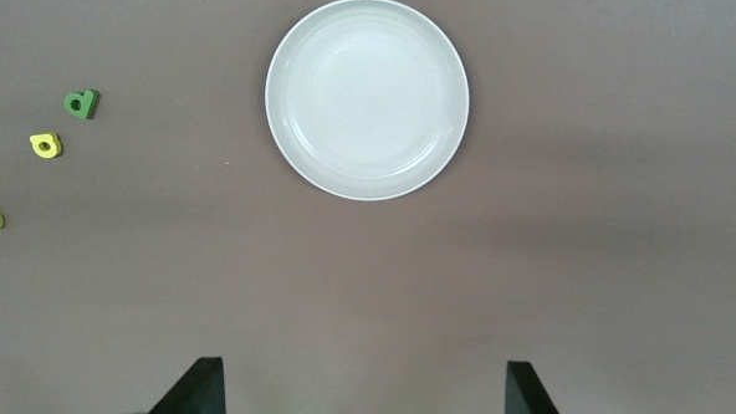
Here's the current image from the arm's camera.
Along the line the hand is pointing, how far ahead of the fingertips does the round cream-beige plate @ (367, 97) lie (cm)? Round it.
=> 34 centimeters forward.
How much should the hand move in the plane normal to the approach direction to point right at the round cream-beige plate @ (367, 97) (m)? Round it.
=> Go 0.02 meters to the left and 0.12 meters up.
